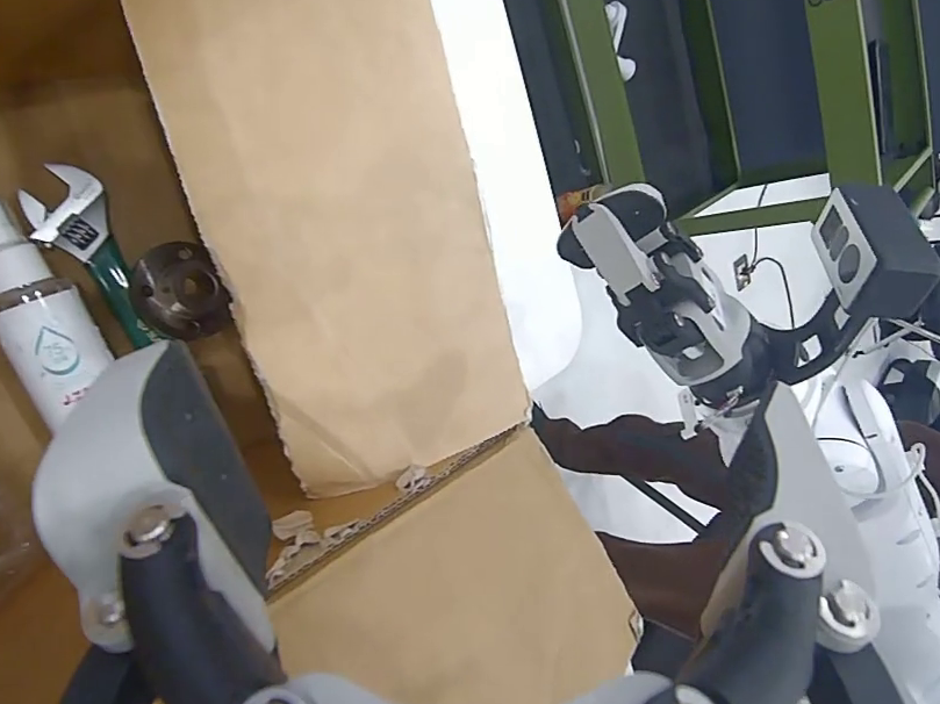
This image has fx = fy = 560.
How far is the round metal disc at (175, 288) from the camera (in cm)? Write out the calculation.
Real span ≈ 5.5 cm
Edge pixels: (154, 246), (200, 338)
Span in the image = √((200 - 154)² + (338 - 246)²) = 103 px
Distance from the camera = focal length · real span / span in the image = 560 · 5.5 / 103 = 29.9 cm
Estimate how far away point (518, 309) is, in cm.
50.5
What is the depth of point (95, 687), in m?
0.075
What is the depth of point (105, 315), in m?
0.295
